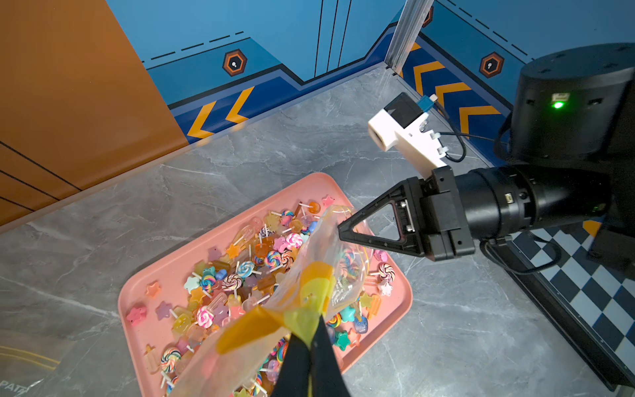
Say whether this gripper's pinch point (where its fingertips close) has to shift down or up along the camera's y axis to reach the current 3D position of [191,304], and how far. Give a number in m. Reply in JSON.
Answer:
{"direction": "down", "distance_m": 0.099}

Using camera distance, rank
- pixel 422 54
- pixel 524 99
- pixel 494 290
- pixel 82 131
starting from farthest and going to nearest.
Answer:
pixel 422 54, pixel 494 290, pixel 82 131, pixel 524 99

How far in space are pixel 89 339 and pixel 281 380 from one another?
0.404 meters

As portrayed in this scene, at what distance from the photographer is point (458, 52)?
1.699 feet

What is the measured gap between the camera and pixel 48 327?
304mm

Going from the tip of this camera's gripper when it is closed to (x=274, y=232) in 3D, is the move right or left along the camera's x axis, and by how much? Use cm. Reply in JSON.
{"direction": "left", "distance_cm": 6.2}

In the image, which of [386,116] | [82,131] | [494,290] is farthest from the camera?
[494,290]

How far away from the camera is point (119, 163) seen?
415 millimetres

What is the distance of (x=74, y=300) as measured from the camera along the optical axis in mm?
320

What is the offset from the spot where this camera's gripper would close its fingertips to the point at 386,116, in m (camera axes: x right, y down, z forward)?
(0.075, -0.123, 0.126)

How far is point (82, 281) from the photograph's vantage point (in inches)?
13.04

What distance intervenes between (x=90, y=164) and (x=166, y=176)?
0.394ft

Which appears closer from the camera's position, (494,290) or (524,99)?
(524,99)

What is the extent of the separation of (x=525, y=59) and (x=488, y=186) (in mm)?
436

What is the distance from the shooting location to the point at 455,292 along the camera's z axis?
0.369 m

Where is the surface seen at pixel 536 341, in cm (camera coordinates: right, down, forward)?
(35.4, 21.5, 34.8)

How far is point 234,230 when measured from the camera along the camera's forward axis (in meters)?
0.380

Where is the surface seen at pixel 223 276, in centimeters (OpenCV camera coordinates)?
(-13.1, 11.3, 33.3)

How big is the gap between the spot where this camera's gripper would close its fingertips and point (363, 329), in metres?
0.279

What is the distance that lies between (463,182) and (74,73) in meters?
0.468

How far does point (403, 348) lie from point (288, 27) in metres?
0.538

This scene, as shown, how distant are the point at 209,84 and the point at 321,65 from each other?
0.261m

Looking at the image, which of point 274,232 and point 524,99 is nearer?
point 524,99

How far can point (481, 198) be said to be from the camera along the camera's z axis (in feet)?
0.590

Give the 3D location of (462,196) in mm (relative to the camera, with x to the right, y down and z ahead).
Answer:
(124, 1, 182)

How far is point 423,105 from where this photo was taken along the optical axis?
0.215 meters
